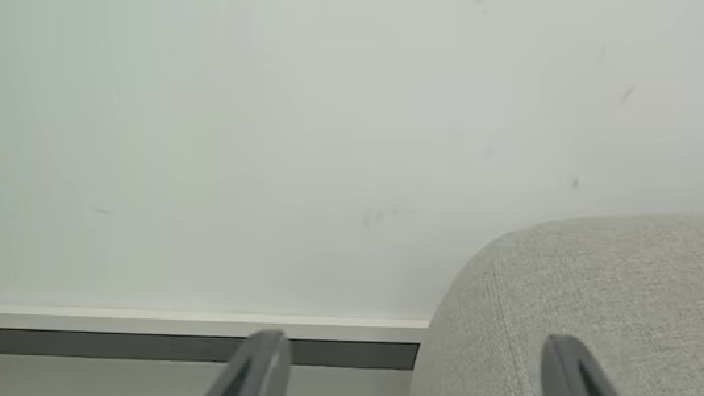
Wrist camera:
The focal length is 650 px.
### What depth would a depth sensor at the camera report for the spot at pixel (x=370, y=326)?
730 mm.

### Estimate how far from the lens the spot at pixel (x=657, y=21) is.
575 mm.

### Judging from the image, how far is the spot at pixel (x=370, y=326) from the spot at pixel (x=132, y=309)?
271 mm.

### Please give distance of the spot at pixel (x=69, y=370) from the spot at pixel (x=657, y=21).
723 mm.

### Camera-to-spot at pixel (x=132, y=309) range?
751 mm.

